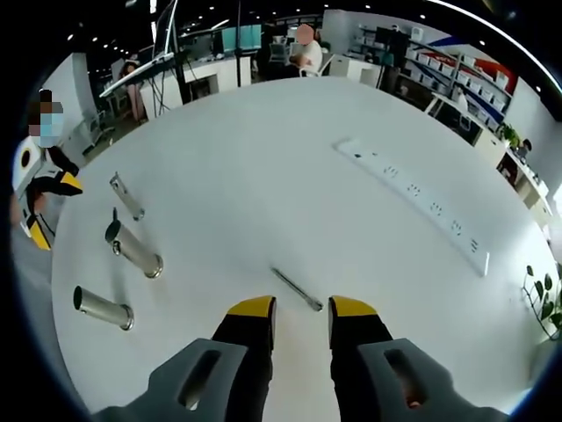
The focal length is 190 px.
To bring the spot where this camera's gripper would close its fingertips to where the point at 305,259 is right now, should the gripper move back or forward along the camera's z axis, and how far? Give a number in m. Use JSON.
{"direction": "forward", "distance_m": 0.033}

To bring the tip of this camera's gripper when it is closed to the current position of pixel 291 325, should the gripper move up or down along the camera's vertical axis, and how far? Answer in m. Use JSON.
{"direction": "down", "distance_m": 0.022}

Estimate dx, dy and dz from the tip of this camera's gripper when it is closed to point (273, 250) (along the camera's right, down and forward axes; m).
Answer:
(-0.020, -0.031, 0.037)

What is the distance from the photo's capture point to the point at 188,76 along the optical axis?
119.1 centimetres

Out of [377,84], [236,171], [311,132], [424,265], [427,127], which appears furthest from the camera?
[377,84]

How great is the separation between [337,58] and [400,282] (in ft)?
11.624

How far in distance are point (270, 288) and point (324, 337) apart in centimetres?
5.8

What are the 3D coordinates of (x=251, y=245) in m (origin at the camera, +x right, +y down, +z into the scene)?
(-0.036, 0.027, 0.164)

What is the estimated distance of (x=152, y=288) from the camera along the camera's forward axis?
0.128 metres

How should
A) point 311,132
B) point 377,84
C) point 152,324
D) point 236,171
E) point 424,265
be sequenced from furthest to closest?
point 377,84 → point 311,132 → point 236,171 → point 424,265 → point 152,324

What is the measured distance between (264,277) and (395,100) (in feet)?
2.528

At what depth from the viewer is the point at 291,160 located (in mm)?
241

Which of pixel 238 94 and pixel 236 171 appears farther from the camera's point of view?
pixel 238 94

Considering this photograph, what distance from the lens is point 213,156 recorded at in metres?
0.244

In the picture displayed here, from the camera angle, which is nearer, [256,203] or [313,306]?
[313,306]

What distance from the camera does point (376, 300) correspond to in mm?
137

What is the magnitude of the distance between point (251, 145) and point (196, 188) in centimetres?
10.7

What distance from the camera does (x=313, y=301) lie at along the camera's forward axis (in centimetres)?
13.6

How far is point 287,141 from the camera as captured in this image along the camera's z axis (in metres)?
0.271

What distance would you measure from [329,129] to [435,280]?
0.287 metres

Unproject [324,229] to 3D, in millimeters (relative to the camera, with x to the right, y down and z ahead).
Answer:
(31, 14, 178)

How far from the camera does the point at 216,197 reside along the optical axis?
197 millimetres

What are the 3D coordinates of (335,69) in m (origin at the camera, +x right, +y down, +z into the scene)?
(0.763, -2.547, 2.456)

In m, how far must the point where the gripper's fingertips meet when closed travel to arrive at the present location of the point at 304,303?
0.014

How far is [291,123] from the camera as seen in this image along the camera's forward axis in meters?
0.312

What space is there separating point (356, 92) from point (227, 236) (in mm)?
636

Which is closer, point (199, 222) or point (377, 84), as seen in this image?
point (199, 222)
